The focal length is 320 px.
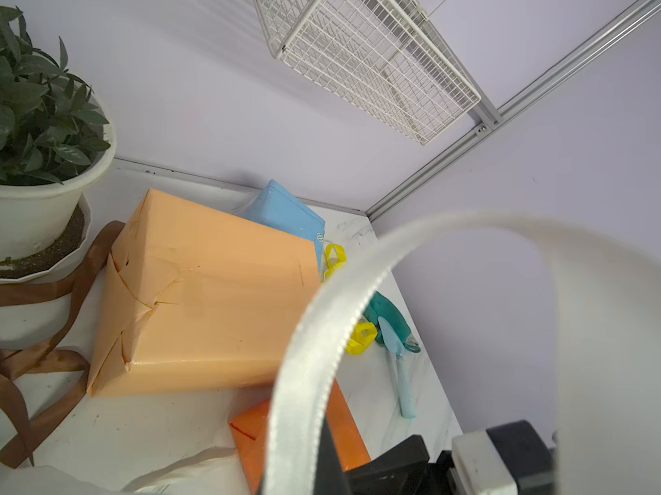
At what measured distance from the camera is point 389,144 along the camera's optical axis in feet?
2.410

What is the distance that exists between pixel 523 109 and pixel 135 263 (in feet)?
2.767

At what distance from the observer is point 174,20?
345mm

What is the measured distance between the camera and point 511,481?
0.571 feet

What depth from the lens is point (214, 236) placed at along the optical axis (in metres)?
0.341

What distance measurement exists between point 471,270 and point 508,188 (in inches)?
8.03

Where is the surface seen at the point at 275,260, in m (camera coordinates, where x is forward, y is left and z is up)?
(0.392, 0.071, -0.015)

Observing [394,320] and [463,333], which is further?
[463,333]

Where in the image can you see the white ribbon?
[316, 342]

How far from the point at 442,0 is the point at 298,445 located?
1.831 feet

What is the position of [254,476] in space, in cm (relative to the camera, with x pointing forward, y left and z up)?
(36.2, 8.8, -24.5)

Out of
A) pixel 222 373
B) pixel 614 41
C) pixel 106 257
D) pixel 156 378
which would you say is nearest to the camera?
pixel 156 378

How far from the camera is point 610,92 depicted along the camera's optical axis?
670 mm

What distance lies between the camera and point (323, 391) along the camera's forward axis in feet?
0.295

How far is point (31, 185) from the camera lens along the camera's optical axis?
22.7 centimetres

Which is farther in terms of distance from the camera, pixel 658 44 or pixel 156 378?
pixel 658 44

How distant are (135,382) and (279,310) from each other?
15.3 centimetres

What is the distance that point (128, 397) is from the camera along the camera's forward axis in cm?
33.0
